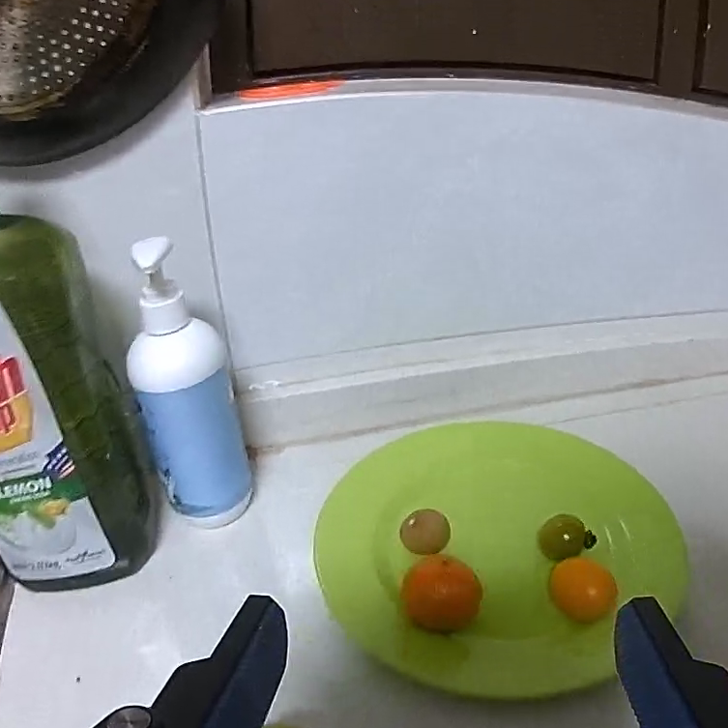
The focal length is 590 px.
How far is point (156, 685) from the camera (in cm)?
27.5
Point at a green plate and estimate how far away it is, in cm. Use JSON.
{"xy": [497, 479], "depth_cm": 40.6}
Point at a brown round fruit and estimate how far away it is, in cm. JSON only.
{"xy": [422, 531], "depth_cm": 33.7}
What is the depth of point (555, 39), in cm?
38.6
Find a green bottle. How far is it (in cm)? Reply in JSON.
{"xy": [30, 418], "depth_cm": 24.3}
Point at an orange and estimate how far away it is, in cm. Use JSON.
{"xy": [438, 592], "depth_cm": 29.2}
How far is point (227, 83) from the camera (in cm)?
33.6
